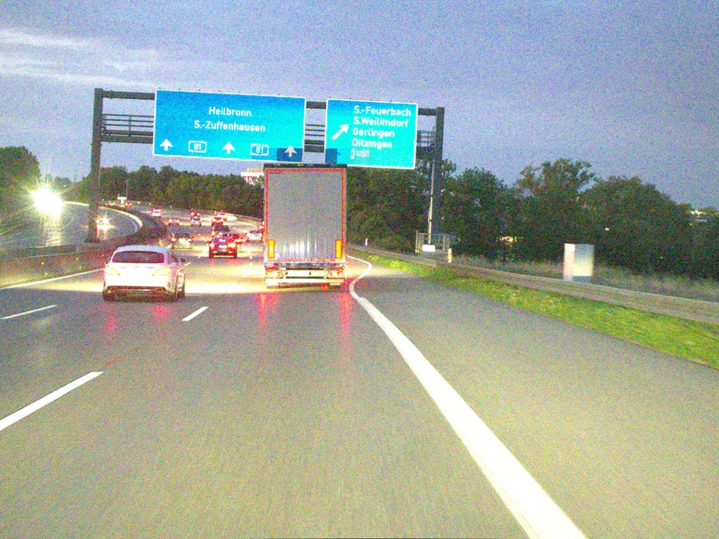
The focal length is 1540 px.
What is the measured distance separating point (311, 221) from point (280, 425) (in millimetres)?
33134

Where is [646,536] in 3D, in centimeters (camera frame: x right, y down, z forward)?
(150, 139, 807)

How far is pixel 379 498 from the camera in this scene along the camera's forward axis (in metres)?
9.27

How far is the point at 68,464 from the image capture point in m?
10.6

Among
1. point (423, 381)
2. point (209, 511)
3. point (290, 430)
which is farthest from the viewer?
point (423, 381)

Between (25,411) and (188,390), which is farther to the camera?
(188,390)

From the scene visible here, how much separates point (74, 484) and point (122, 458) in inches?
41.4

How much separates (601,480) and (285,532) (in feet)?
8.92

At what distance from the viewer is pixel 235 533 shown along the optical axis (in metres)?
8.09

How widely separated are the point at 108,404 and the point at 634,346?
10.8m

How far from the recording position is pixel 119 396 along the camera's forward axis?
15.4 metres

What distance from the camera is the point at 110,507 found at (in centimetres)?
895

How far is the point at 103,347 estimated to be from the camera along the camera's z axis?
73.3ft

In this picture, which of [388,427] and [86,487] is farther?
[388,427]

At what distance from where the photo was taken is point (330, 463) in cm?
1089

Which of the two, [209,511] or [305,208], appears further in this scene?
[305,208]

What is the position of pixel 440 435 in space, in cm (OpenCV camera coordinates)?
(65, 132, 1230)

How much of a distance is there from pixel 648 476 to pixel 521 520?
1.99 metres

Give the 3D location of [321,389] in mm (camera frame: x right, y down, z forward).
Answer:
(-400, 1256, 16204)

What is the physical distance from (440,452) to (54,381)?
22.2 feet

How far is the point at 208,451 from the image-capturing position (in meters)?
11.5

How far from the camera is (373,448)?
11.6 m

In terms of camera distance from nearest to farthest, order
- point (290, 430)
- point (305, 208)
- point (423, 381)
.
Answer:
point (290, 430), point (423, 381), point (305, 208)
